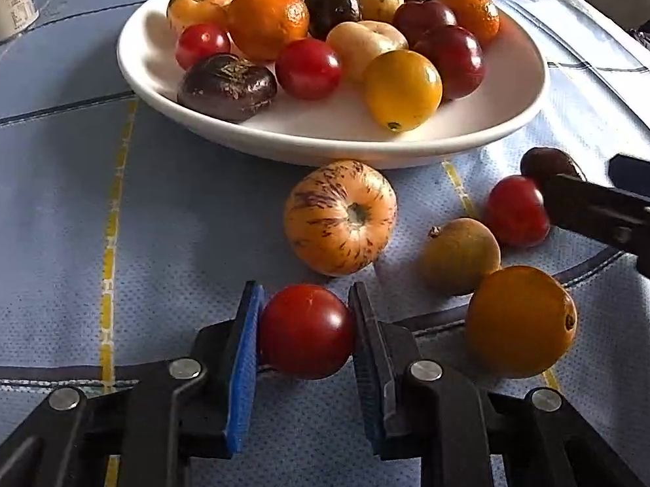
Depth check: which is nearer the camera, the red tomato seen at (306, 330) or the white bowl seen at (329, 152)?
red tomato
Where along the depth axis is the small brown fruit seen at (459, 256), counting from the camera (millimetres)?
131
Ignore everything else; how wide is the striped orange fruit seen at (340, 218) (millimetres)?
40
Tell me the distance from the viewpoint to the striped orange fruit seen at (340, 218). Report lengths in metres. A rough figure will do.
0.13
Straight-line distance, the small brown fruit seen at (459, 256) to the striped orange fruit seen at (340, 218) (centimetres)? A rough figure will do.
4
